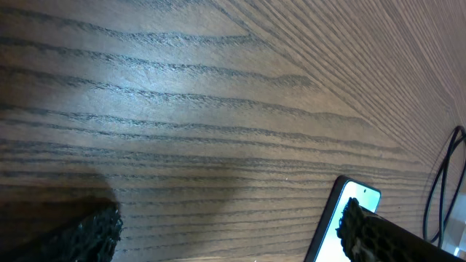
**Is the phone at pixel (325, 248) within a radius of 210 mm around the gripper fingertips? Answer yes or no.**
yes

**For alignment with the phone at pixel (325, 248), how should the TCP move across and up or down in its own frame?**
75 mm to the right, then 96 mm down

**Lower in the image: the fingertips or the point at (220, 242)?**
the point at (220, 242)

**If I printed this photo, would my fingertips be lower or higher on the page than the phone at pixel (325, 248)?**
higher

